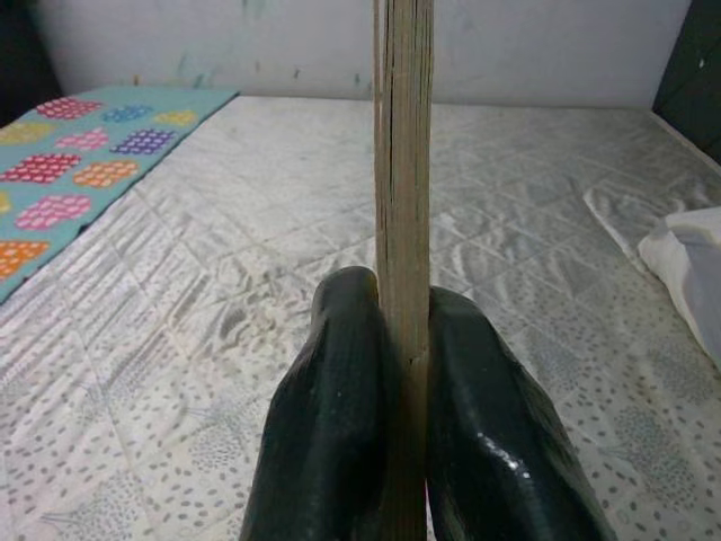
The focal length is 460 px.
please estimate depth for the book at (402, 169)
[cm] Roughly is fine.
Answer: 8 cm
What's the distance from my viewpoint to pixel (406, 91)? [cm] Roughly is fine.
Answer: 8 cm
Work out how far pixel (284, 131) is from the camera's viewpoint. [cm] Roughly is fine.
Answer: 118 cm
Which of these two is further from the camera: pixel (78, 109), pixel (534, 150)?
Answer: pixel (78, 109)
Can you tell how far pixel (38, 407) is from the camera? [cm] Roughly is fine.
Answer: 51 cm
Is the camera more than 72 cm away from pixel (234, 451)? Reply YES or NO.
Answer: NO
